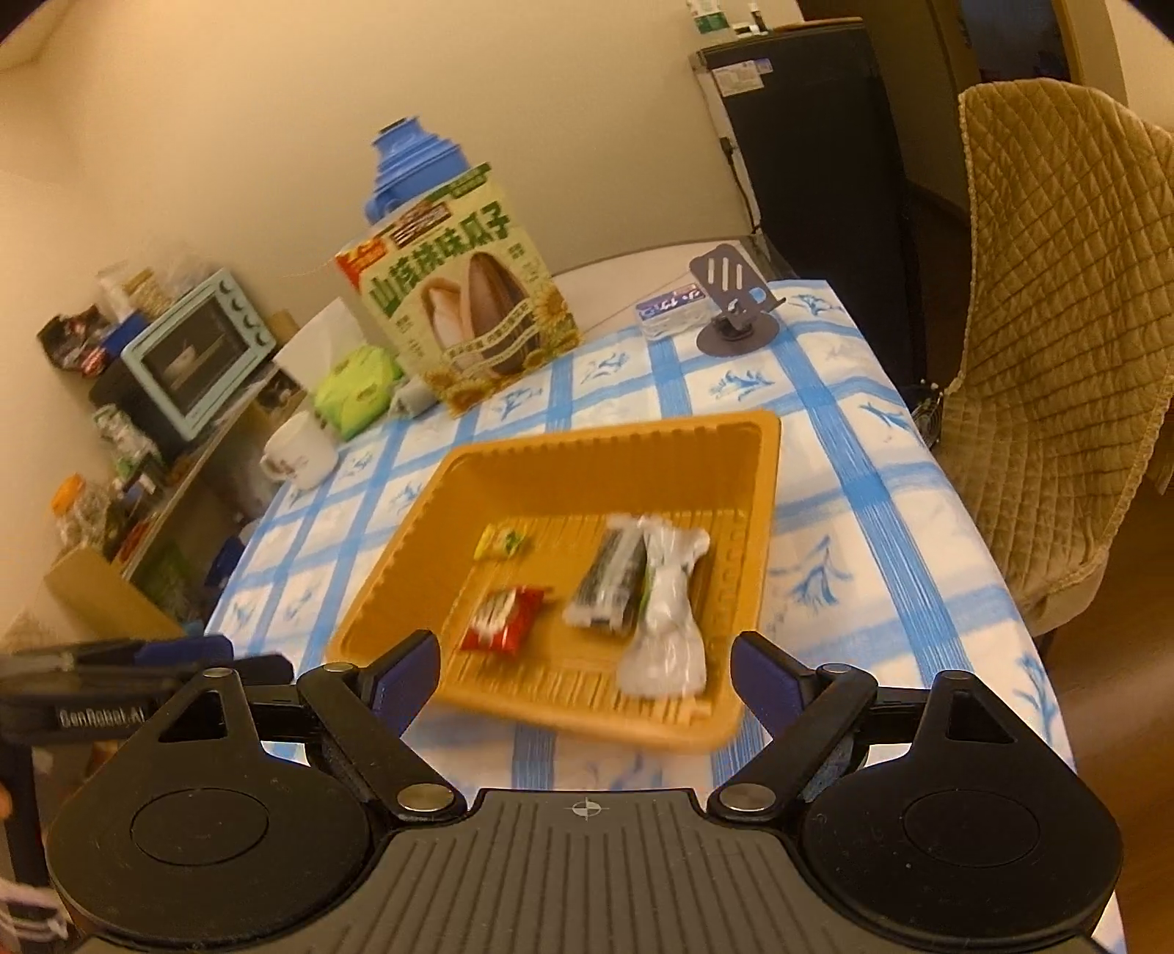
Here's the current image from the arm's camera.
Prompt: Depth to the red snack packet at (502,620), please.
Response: 34.5 centimetres

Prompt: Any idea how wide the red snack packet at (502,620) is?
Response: 3.8 centimetres

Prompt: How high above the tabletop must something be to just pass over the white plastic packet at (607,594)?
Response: 2.5 centimetres

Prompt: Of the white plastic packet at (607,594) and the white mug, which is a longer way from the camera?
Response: the white mug

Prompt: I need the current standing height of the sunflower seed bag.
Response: 23.5 centimetres

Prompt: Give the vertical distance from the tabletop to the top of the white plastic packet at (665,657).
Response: 2.6 centimetres

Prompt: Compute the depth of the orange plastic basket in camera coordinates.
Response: 45.0 centimetres

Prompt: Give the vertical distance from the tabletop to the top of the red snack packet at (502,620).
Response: 3.2 centimetres

